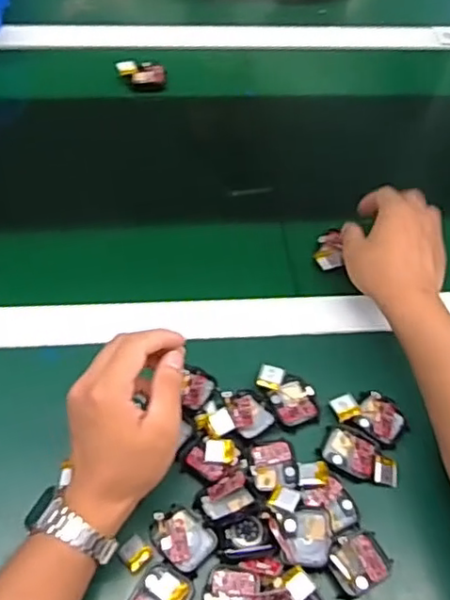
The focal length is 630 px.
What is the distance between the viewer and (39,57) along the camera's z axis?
2.647 ft

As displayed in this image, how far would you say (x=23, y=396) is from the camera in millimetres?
522

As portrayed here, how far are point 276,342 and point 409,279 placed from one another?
12.8cm

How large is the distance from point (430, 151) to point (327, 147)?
6.21 inches

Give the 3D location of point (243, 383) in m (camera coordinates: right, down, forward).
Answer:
(0.015, 0.071, 0.525)

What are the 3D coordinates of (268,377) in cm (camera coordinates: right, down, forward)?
(3.6, 6.5, 52.0)

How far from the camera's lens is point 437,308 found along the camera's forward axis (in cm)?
49.7

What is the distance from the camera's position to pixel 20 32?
780 millimetres

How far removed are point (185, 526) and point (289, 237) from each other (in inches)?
11.95

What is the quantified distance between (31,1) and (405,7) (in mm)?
555

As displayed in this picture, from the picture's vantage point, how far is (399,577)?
0.455 metres

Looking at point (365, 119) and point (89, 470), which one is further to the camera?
point (365, 119)

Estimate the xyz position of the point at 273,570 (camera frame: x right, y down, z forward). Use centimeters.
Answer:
(3.4, 19.1, 43.7)

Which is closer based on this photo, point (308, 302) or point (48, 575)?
point (48, 575)

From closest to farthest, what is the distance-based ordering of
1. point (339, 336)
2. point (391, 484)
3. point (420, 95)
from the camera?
point (391, 484) → point (339, 336) → point (420, 95)

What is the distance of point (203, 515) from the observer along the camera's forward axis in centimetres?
46.0

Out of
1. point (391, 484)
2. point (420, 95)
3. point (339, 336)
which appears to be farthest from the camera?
point (420, 95)

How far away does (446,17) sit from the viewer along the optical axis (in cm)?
96.0

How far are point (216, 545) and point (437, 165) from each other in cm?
73.3

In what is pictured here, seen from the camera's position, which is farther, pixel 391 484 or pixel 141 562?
pixel 391 484

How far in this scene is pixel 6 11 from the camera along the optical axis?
0.785 meters

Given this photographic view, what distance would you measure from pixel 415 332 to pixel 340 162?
1.931 ft

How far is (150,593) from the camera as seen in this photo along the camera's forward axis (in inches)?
16.81
